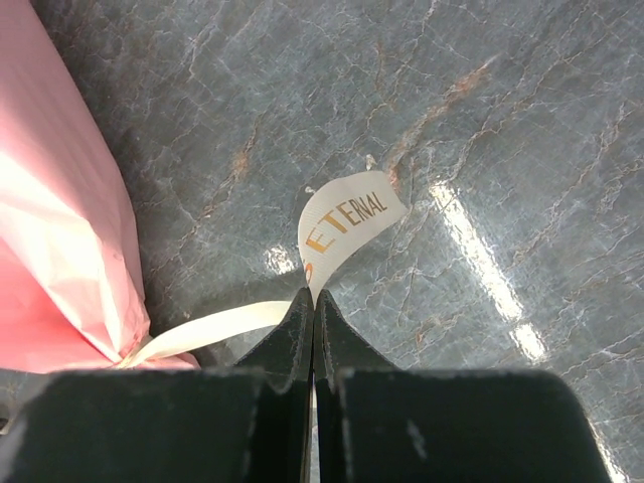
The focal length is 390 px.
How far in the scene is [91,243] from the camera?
0.23 m

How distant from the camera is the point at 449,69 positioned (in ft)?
0.82

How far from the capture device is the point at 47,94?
233 millimetres

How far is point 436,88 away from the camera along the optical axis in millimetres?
255

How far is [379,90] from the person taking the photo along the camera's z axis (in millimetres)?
262

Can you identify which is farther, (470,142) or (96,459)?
(470,142)

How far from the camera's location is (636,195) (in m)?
0.24

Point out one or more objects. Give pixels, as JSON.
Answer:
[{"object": "paper", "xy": [60, 231]}]

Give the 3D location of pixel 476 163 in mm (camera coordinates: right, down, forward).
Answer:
(104, -52, 260)

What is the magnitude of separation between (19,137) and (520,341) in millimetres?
332

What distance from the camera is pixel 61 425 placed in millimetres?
31

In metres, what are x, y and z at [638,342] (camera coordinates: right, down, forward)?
(0.215, 0.067, 0.262)

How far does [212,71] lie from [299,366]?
262 millimetres

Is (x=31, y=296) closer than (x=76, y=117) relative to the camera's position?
No

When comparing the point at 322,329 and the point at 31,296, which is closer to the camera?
the point at 322,329

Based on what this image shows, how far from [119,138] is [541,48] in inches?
12.05

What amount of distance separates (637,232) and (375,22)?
215mm

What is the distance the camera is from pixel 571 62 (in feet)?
0.77
